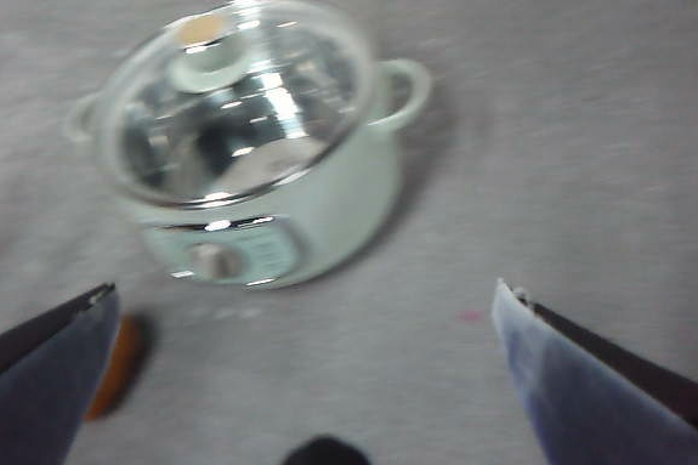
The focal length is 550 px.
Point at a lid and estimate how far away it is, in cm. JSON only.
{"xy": [227, 106], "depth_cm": 51.9}
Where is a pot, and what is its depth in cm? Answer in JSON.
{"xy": [240, 136], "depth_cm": 54.2}
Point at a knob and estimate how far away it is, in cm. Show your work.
Pixel: (214, 260)
Edges: (191, 261), (240, 261)
Size in the image = 240 − 191 = 49 px
True size ≈ 3.7 cm
Distance = focal length × true size ÷ size in the image = 550 × 3.7 ÷ 49 = 41.5 cm
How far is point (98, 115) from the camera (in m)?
0.462
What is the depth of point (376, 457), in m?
0.367
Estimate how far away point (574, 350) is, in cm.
10.2
